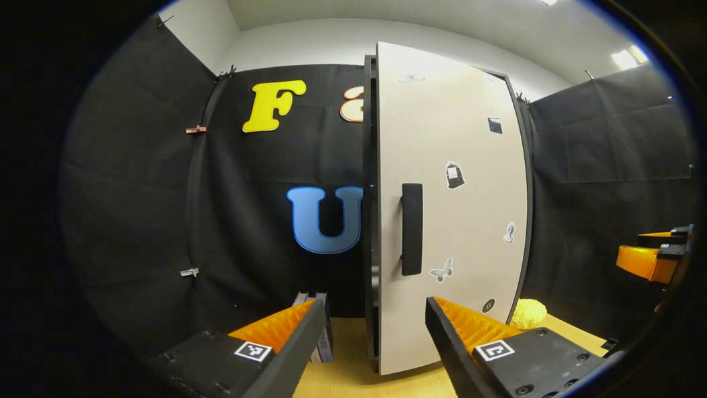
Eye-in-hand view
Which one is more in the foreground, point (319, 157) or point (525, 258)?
Point (525, 258).
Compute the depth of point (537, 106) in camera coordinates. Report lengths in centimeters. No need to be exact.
85 centimeters.
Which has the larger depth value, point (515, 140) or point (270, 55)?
Point (270, 55).
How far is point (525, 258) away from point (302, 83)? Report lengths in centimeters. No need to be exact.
120 centimeters.
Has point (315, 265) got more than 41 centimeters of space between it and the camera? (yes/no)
Yes.
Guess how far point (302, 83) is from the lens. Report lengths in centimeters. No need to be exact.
90 centimeters.
